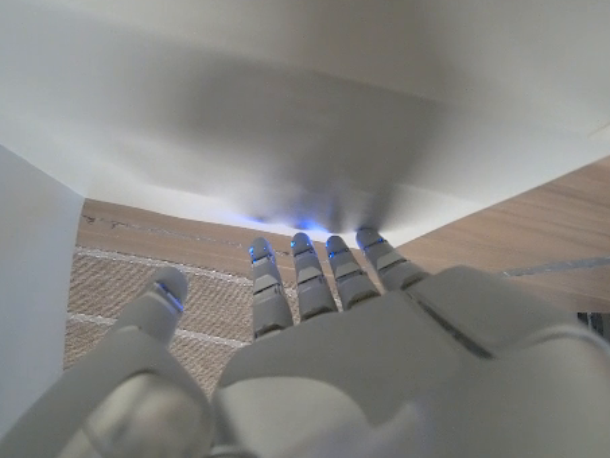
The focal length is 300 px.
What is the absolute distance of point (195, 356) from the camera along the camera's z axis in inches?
21.84

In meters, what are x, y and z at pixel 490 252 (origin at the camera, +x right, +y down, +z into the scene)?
(0.125, 0.015, 0.204)

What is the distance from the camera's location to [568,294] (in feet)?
0.960

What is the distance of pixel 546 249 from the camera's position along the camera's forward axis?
0.186 m

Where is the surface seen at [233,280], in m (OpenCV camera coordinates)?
(-0.142, 0.096, 0.595)

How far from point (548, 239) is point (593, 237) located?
0.018 meters

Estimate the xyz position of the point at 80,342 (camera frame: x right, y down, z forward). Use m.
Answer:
(-0.402, 0.187, 0.526)

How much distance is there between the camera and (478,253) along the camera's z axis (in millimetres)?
212

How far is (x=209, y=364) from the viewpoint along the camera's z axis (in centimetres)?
55.6

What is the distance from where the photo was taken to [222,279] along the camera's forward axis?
0.591 metres

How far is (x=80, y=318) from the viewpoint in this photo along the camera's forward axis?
533 millimetres

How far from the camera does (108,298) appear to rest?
0.548 metres

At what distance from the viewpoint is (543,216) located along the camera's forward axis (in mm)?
142
